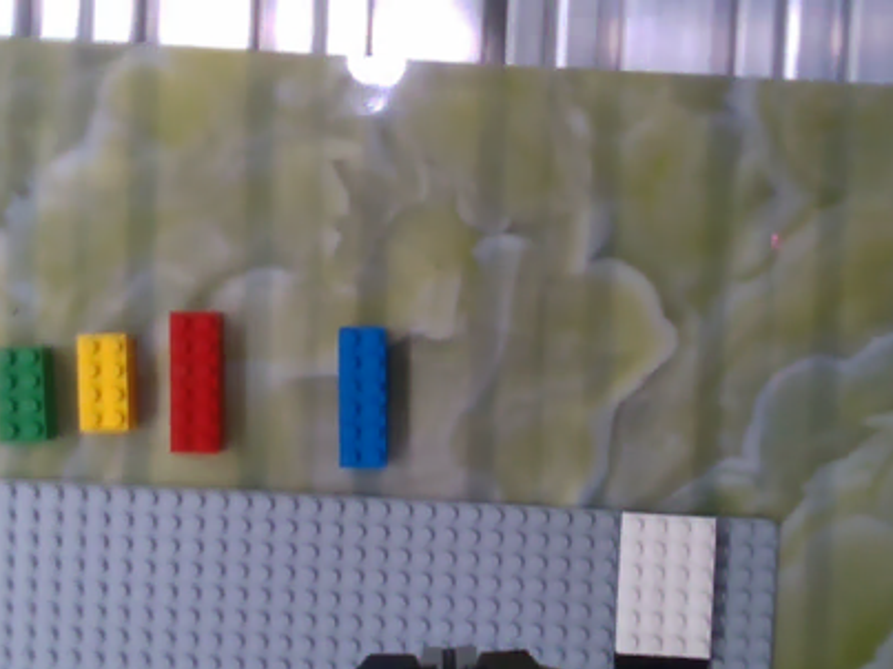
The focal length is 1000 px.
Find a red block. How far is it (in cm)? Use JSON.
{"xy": [196, 328], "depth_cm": 33.4}
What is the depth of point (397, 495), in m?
0.35
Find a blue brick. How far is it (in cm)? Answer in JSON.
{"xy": [362, 340], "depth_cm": 33.6}
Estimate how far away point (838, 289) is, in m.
0.35
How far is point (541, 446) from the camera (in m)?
0.35
